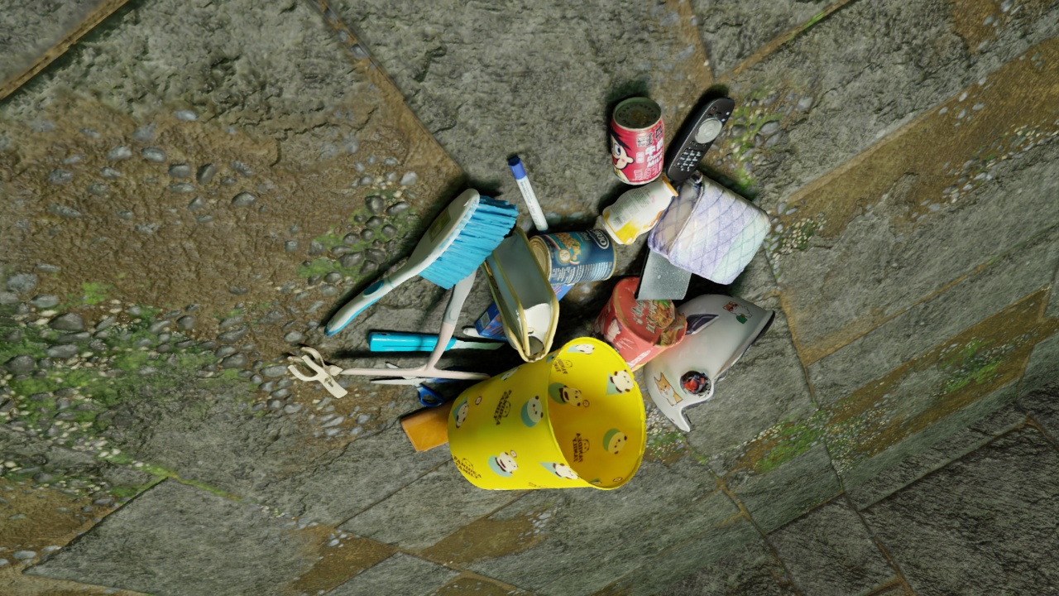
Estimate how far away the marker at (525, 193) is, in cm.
100.7
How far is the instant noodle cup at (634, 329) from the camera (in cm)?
124.8
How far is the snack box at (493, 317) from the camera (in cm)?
117.0
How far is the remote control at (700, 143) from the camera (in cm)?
103.0
